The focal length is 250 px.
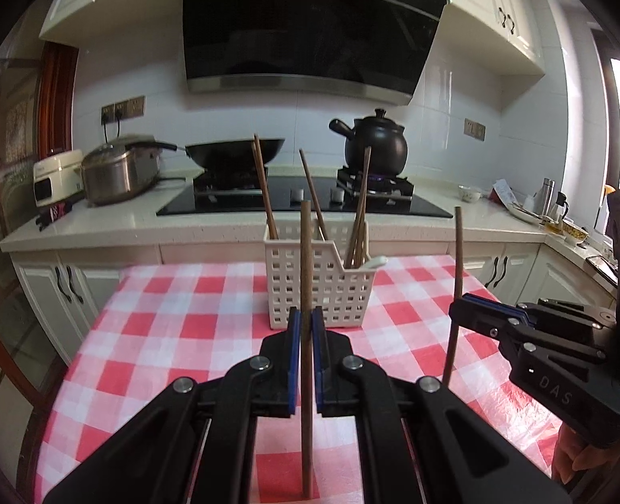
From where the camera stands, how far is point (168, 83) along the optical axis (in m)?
0.742

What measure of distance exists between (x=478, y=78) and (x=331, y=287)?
148.7 cm

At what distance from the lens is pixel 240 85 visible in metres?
0.754

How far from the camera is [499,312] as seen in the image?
114 millimetres

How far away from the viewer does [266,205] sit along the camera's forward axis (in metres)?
0.327

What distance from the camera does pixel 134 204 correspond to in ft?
1.953

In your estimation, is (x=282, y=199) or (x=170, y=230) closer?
(x=170, y=230)

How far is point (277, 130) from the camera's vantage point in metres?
0.933

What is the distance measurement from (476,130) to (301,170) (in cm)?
102.6

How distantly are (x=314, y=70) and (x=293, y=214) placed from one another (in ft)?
2.003

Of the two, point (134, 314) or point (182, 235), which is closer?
point (134, 314)

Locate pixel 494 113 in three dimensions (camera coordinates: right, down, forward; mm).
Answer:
(1090, -819, 983)

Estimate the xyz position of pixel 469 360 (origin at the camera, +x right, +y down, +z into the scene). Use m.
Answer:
(0.244, 0.164, 0.295)

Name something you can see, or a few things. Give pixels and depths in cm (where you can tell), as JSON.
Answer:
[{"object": "gas hob", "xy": [303, 190]}, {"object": "upright brown chopstick", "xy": [306, 271]}, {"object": "wok", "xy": [235, 150], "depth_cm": 58.5}, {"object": "steel pot", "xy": [119, 170], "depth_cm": 56.7}, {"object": "round table", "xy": [179, 323], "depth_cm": 34.3}, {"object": "white perforated utensil basket", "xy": [321, 285], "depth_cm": 32.0}]

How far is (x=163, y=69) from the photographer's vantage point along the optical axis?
703mm

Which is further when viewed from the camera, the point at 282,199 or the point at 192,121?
the point at 192,121

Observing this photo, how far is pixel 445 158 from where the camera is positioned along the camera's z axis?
3.590 ft

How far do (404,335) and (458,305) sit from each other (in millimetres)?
236
